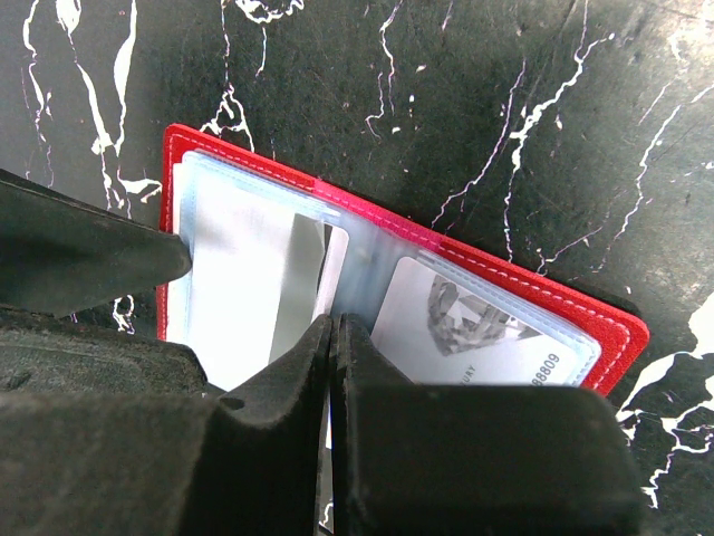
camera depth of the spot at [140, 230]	14.9 cm
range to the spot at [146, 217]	17.6 cm
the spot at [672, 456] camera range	12.4 cm
